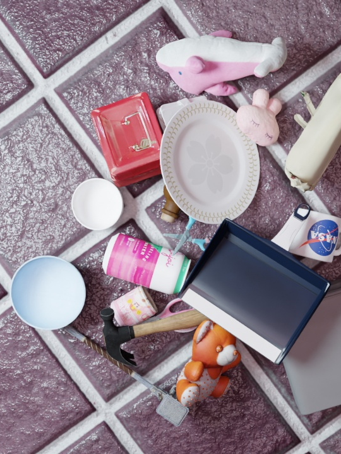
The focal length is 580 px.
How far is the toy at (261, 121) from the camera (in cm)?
116.7
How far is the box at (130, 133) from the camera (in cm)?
114.4
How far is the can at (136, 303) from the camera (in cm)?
118.3
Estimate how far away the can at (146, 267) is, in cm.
116.9
